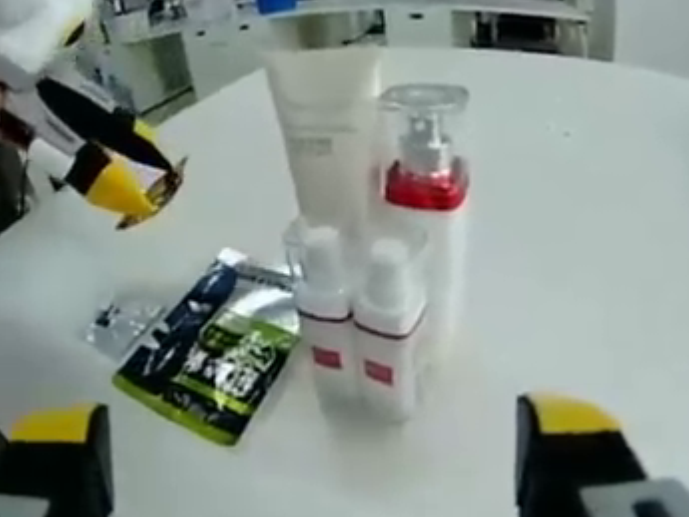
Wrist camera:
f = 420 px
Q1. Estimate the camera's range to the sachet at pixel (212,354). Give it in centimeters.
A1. 28cm

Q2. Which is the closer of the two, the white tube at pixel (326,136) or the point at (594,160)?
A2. the white tube at pixel (326,136)

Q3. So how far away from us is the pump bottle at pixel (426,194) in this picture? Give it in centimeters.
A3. 18cm

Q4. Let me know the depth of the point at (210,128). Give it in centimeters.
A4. 66cm

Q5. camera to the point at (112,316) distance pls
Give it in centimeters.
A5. 32cm

